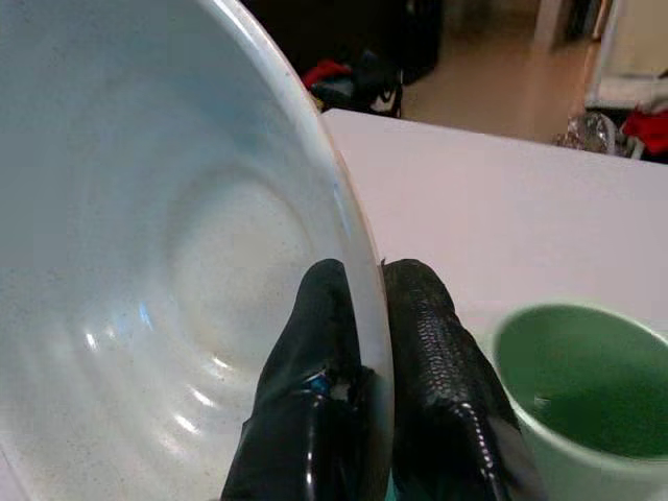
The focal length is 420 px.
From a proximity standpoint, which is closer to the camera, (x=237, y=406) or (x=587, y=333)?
(x=237, y=406)

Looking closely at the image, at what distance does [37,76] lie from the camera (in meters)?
0.110

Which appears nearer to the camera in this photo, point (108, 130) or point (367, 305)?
point (367, 305)

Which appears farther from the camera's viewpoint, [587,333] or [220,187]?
[587,333]

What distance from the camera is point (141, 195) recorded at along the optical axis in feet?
0.428

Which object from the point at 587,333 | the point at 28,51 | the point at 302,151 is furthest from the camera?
the point at 587,333

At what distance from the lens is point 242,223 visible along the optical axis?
117 millimetres

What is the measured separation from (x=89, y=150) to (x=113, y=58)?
0.116ft

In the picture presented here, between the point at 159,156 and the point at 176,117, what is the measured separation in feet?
0.058

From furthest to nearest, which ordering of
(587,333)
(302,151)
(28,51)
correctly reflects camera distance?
(587,333), (28,51), (302,151)

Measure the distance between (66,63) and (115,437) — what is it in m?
0.118

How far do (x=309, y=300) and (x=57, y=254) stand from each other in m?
0.111

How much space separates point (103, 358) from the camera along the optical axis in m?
0.148

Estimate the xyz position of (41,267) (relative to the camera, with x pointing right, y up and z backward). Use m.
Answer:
(-0.097, -0.007, -0.140)

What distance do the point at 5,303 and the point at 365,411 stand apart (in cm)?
13.8

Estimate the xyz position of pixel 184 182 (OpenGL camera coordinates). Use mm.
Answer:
(-43, 18, -122)

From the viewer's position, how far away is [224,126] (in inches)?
4.00

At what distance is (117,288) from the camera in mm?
145

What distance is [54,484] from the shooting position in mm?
144

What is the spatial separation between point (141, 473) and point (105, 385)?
0.032 meters

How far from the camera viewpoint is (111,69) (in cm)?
10.5

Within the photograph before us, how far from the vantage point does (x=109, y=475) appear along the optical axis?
14.2 centimetres

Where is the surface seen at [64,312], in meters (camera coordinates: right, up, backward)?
(-0.093, -0.023, -0.146)
